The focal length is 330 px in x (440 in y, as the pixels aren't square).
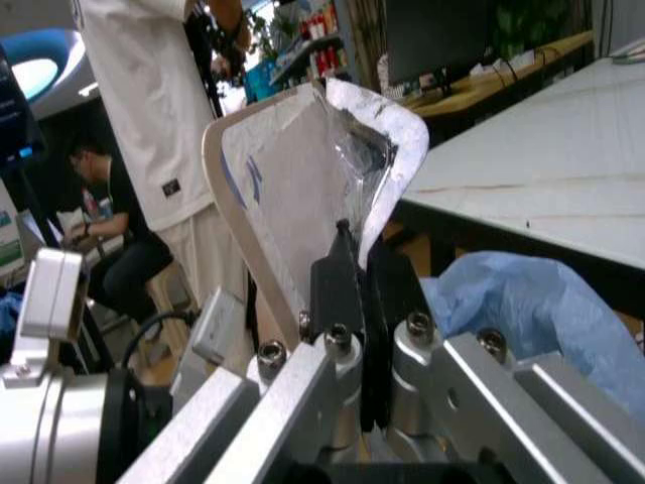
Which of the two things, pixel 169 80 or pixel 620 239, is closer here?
pixel 620 239

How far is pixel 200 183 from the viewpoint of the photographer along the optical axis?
1.012 metres

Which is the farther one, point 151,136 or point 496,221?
point 151,136

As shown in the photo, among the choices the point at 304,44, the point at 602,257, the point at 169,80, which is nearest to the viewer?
the point at 602,257

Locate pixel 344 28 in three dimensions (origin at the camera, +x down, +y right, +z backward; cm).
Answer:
(-130.9, 19.0, -264.0)

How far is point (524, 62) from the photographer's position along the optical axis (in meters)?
1.337

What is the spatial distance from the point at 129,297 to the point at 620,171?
7.437ft

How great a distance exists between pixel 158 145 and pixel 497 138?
91.2cm

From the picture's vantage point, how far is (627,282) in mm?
241

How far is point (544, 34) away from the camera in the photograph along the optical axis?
2.193 metres

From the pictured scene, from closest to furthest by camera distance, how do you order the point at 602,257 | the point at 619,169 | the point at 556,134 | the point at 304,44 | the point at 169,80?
the point at 602,257 < the point at 619,169 < the point at 556,134 < the point at 169,80 < the point at 304,44

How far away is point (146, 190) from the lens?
102.2 centimetres

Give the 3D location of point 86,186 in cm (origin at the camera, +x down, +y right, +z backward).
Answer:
(-28.9, -157.9, -216.3)

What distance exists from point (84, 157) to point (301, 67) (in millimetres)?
1906

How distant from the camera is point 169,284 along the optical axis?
2.214 metres

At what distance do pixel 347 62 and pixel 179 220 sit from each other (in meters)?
2.054

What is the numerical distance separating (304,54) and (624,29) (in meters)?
2.258

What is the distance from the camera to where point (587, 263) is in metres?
0.264

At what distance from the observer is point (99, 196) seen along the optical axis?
2292mm

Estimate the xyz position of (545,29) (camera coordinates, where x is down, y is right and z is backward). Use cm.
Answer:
(-108.8, 152.8, -219.1)

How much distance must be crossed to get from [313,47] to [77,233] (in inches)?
79.92

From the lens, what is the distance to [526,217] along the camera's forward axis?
332 mm
